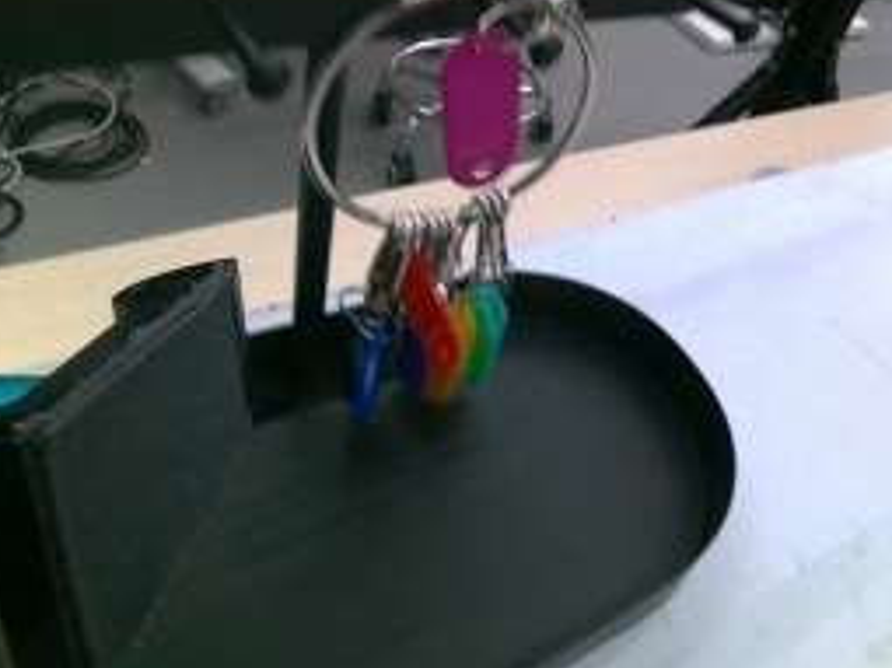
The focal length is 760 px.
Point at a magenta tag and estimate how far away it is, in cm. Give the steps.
Pixel: (484, 64)
Endpoints: (442, 106), (519, 106)
Size in the image = 519 − 442 = 77 px
True size ≈ 2.0 cm
Distance = focal length × true size / size in the image = 760 × 2.0 / 77 = 19.7 cm
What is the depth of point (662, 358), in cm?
34.4
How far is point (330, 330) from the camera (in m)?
0.311
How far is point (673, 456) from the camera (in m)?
0.328
